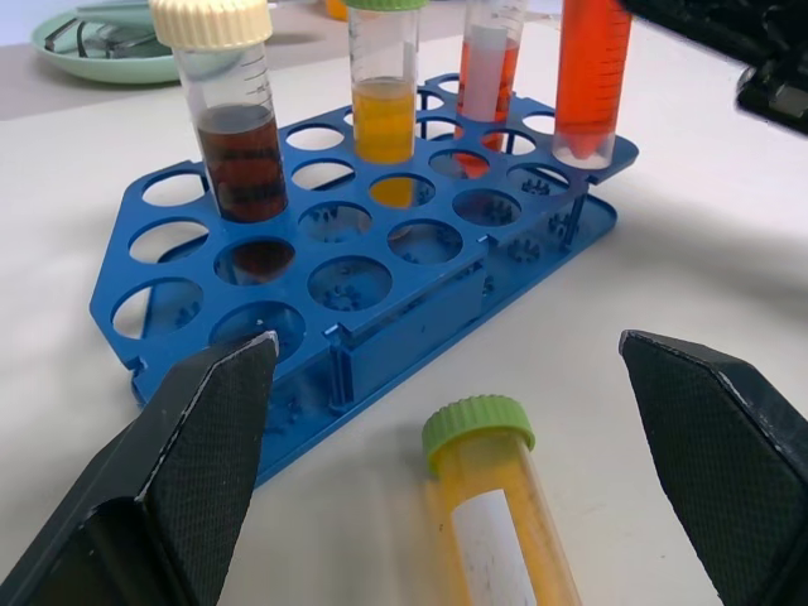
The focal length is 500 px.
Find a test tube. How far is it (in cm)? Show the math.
Location: (596, 25)
Endpoints: (558, 81), (621, 86)
Size in pixels = √((621 − 558)² + (86 − 81)²) = 63 px
True size ≈ 2.6 cm
Depth = focal length × true size / size in pixels = 500 × 2.6 / 63 = 20.6 cm
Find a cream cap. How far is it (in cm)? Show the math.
Location: (186, 24)
Endpoints: (154, 25), (270, 25)
Size in pixels = 270 − 154 = 116 px
True size ≈ 3.4 cm
Depth = focal length × true size / size in pixels = 500 × 3.4 / 116 = 14.7 cm
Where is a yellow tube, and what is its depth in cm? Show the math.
Location: (477, 438)
Endpoints: (448, 523), (543, 496)
Size in pixels = √((543 − 448)² + (523 − 496)²) = 99 px
True size ≈ 2.9 cm
Depth = focal length × true size / size in pixels = 500 × 2.9 / 99 = 14.6 cm
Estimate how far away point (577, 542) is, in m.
0.15
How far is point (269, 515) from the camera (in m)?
0.15
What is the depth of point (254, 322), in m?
0.17
